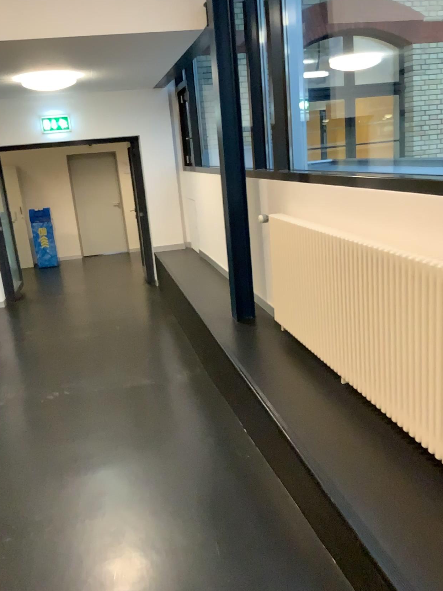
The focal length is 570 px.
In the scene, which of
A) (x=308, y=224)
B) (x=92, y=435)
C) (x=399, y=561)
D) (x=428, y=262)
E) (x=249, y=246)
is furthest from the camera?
(x=249, y=246)

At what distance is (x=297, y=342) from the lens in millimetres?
3646

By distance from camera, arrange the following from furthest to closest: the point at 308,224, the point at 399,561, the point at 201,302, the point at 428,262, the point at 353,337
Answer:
the point at 201,302 > the point at 308,224 > the point at 353,337 > the point at 428,262 > the point at 399,561

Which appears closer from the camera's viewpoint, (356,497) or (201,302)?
(356,497)

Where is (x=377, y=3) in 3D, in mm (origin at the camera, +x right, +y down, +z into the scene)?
(1192, -2225, 4337)

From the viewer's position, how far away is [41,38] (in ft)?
12.8

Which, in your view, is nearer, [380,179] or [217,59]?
[380,179]

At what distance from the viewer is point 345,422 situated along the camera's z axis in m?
2.65

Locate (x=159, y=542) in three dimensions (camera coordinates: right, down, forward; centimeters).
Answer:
(-27, 105, 242)

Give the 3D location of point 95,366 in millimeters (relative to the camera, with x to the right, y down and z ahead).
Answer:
(-1105, 620, 4979)

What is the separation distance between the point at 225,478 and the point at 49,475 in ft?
3.25

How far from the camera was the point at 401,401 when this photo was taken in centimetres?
233

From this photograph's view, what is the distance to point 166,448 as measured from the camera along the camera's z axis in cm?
333

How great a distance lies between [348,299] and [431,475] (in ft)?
2.87

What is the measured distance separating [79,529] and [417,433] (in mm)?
1549

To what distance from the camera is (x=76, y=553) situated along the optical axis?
7.90ft

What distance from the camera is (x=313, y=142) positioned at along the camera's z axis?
4260 mm

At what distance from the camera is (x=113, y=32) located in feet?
13.0

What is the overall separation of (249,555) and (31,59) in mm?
3999

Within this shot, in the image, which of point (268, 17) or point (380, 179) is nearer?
point (380, 179)

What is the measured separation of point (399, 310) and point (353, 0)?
3091mm

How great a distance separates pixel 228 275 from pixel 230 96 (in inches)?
52.1

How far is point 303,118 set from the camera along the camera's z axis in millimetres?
3971
